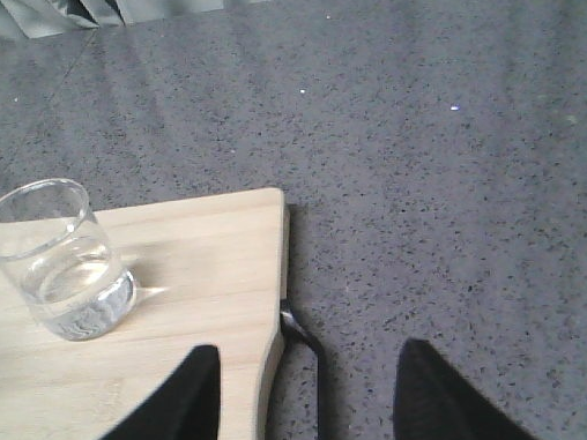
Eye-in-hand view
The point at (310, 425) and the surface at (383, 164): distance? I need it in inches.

6.8

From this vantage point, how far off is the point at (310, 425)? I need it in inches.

9.0

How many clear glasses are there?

Just one.

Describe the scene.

A clear glass stands on a light wooden board at the left, on a dark speckled surface. A thin black object lies against the board's right edge. Two dark gripper fingers reach in from the bottom, and the right side of the surface is empty.

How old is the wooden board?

The photo can't show how old the board is.

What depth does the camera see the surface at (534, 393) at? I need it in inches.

8.7

